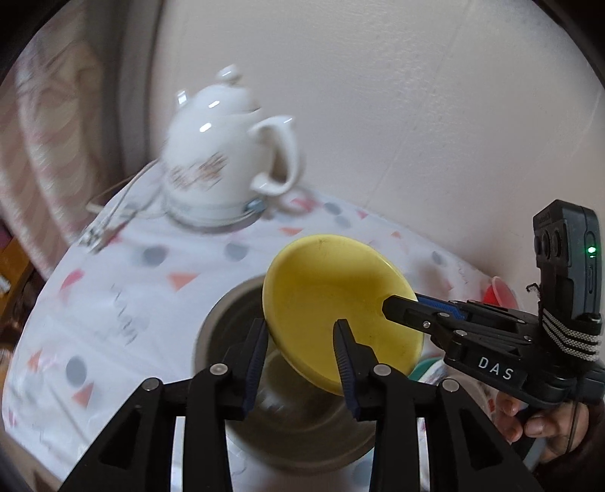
Q: Figure out whether the surface at (185,94) or the surface at (296,433) is nearer the camera.
A: surface at (296,433)
Q: Depth comparison between the surface at (132,263) and the surface at (357,89): which is farther?
A: surface at (357,89)
Q: Range to the surface at (456,246) in millimeters? A rough figure will do. Number only.
A: 445
